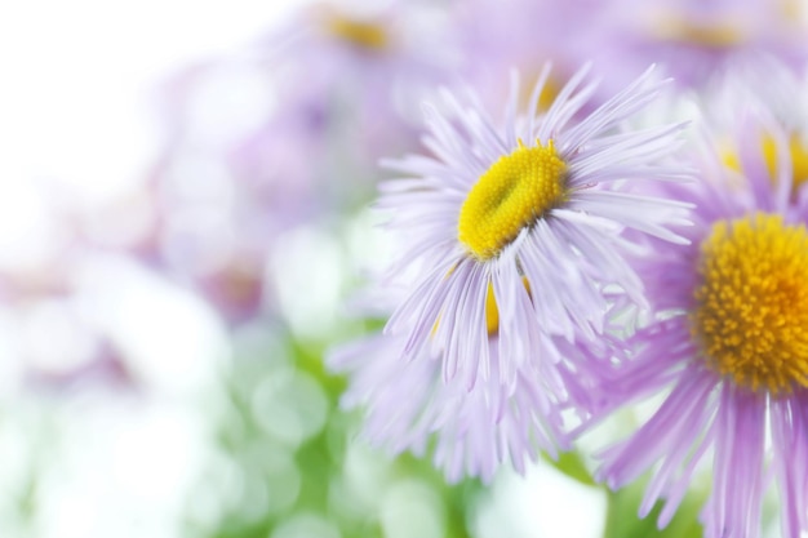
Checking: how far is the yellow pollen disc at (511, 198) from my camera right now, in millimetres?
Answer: About 170mm.
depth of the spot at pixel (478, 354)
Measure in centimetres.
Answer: About 16.3cm from the camera.
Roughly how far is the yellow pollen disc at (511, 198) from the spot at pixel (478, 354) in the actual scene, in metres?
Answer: Approximately 0.018m.
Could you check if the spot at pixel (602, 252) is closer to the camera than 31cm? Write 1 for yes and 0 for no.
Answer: 1
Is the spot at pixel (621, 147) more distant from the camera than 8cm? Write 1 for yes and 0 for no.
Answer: 1
